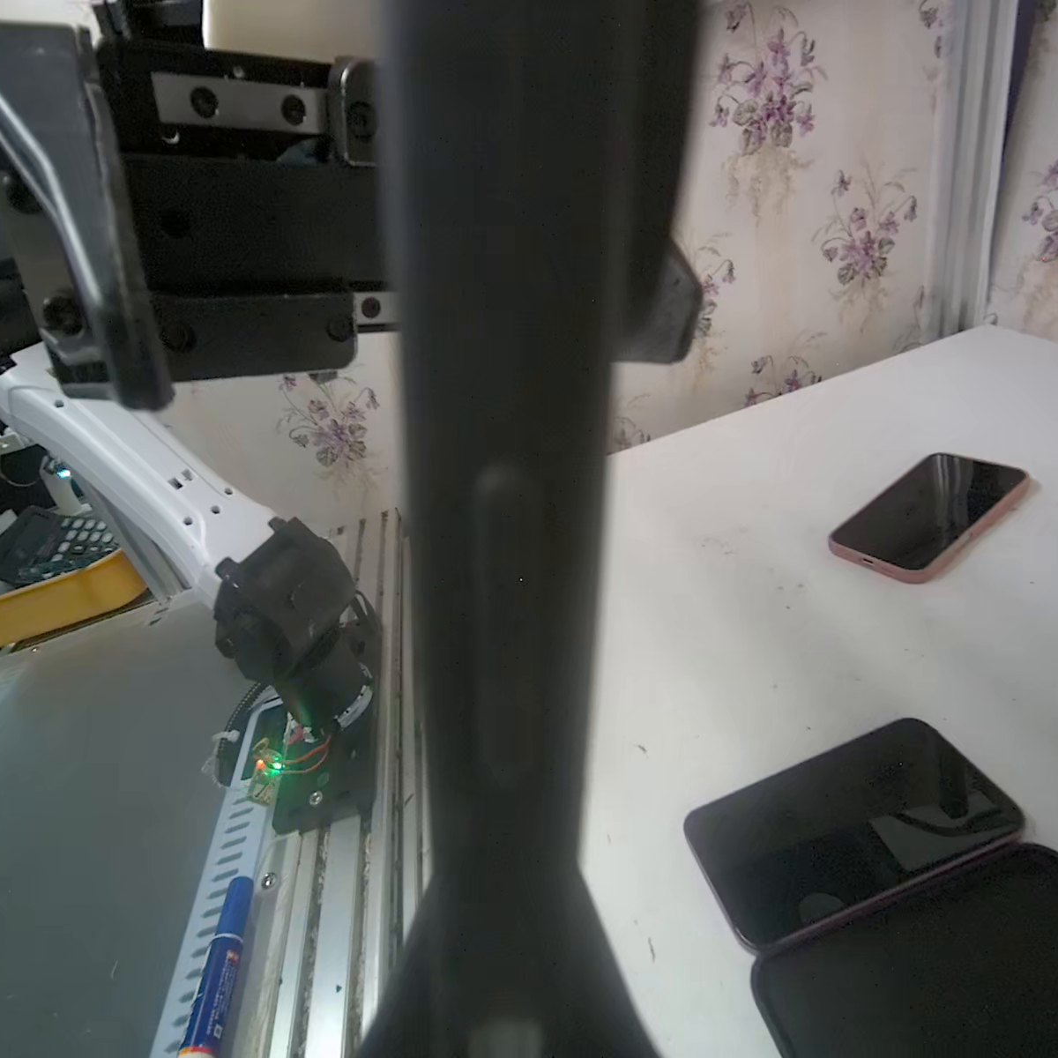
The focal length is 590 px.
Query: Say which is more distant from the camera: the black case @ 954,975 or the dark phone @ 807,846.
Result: the dark phone
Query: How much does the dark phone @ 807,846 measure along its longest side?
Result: 0.148 metres
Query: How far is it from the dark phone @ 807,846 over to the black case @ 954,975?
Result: 0.067 metres
